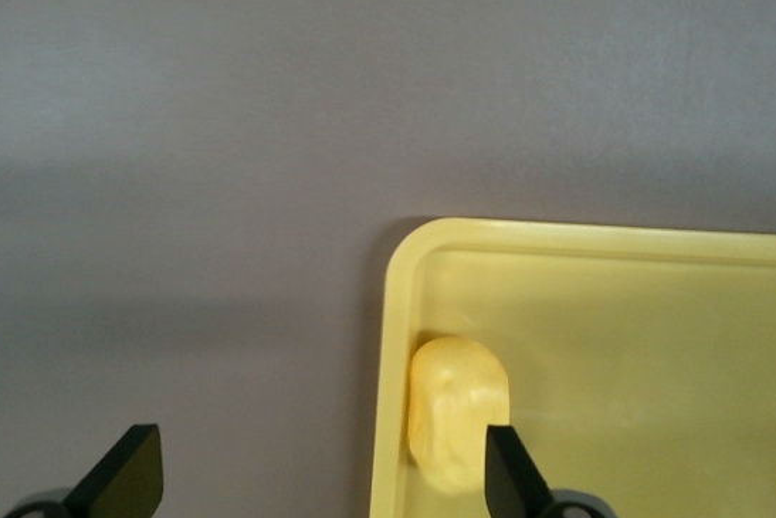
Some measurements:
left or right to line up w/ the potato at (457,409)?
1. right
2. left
1
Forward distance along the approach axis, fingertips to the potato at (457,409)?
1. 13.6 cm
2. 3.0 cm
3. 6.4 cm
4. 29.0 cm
1
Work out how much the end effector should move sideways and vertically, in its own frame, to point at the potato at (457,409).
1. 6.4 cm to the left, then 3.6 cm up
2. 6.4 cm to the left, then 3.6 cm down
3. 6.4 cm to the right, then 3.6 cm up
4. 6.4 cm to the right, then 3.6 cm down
4
